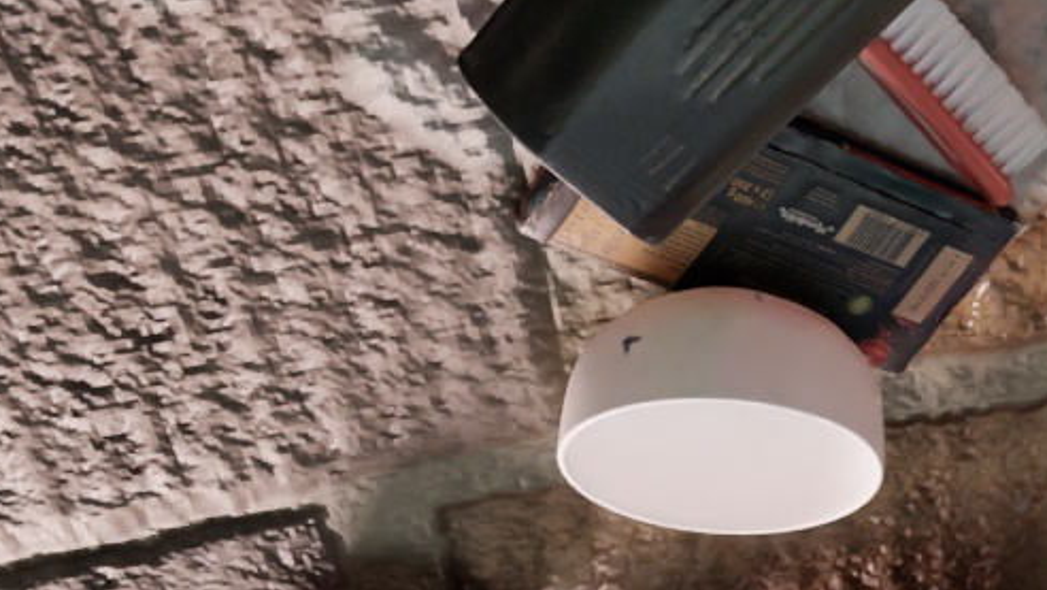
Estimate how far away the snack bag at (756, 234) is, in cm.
62.4
